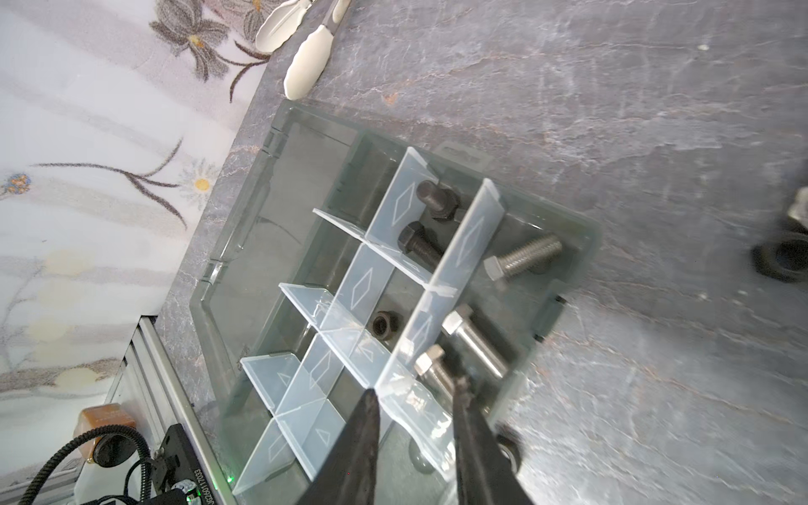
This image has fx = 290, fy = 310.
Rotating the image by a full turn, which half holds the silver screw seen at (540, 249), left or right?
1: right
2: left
1

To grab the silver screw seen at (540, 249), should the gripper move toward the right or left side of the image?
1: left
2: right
2

